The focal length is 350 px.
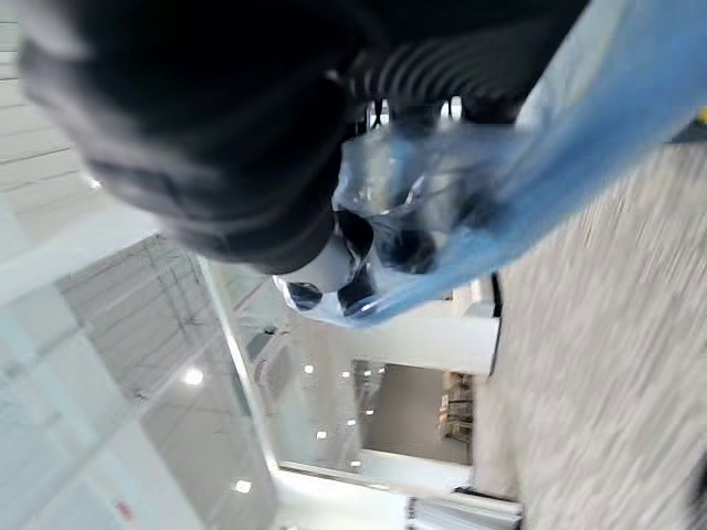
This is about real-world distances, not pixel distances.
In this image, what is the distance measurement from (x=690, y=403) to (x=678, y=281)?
43.3cm

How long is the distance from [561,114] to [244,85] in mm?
73

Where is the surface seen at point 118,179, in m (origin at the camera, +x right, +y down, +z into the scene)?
(-0.031, -0.015, 0.050)

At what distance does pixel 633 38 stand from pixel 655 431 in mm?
1768

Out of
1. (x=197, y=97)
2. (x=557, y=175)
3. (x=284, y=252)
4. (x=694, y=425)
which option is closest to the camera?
(x=197, y=97)

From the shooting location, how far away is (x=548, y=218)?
0.10 m

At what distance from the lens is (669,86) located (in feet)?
0.32

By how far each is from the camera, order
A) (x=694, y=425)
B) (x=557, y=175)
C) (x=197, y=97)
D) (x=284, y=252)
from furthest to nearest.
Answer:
(x=694, y=425), (x=557, y=175), (x=284, y=252), (x=197, y=97)

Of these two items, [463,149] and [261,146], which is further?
[463,149]

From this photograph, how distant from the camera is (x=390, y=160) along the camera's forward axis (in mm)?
107

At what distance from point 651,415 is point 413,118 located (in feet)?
5.95

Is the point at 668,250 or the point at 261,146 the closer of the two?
the point at 261,146

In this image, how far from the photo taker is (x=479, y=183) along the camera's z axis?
0.10 m

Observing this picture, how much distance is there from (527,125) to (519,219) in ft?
0.09

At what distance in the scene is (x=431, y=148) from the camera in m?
0.10

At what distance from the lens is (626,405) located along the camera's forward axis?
59.31 inches

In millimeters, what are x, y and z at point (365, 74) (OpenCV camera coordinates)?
(5, -36, 60)

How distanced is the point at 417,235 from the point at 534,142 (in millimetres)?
40

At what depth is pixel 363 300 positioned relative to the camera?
0.12 meters

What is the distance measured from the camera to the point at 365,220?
11.4cm

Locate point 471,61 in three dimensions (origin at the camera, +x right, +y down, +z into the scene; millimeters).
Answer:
(23, -38, 60)

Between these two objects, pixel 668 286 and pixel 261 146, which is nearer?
pixel 261 146

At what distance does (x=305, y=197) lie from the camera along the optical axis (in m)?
0.06
